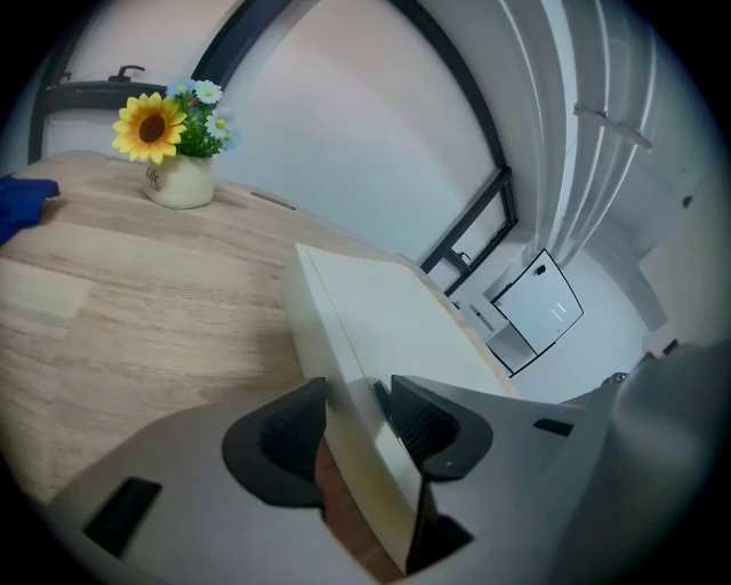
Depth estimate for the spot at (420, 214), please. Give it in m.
1.072

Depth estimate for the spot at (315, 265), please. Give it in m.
0.143

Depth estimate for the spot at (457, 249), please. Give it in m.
1.530

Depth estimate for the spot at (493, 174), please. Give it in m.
1.006

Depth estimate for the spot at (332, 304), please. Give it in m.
0.125

